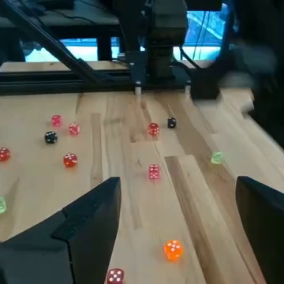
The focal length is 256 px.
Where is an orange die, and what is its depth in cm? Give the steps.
Location: (172, 250)
Edges: (173, 240), (173, 261)
Size in pixels = 261 − 240 = 21 px
True size ≈ 1.9 cm
Depth = focal length × true size ÷ size in pixels = 256 × 1.9 ÷ 21 = 23.2 cm
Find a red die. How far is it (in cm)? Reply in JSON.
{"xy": [153, 171], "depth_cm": 33.4}
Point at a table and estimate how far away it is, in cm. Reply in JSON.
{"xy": [27, 189], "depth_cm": 30.5}
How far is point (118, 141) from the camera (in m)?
0.393
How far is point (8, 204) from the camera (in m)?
0.285
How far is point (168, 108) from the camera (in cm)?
48.8
